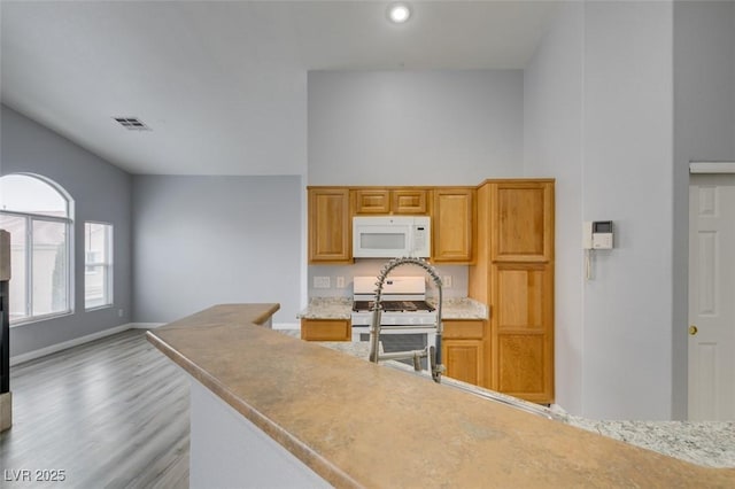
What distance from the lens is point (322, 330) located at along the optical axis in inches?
123

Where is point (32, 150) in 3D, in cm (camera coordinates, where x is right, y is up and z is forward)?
(-452, 126, 463)

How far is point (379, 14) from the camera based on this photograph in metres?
3.03

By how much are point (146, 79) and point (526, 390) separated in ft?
16.5

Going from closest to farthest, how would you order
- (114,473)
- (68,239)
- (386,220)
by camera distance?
(114,473), (386,220), (68,239)

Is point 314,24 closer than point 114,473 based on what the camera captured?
No

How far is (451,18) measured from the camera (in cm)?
307

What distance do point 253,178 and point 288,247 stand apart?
4.73ft

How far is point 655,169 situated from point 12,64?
618cm

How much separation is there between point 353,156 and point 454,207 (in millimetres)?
1213

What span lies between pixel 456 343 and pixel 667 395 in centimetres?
142

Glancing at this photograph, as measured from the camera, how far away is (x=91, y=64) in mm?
3670

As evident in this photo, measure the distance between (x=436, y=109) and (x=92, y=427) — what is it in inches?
170

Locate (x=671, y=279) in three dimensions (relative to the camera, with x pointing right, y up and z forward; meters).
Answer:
(1.98, -0.23, 2.24)

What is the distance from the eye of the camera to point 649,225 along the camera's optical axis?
232 centimetres

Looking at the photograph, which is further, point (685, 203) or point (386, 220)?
point (386, 220)

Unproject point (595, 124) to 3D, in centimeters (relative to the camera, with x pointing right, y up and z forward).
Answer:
(168, 89, 253)

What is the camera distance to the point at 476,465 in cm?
44

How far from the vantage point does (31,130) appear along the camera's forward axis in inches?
181

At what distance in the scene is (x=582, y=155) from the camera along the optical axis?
2.56 meters

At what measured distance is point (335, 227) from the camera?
3.46 meters

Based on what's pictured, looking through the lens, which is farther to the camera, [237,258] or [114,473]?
[237,258]

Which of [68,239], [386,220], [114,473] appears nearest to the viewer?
[114,473]
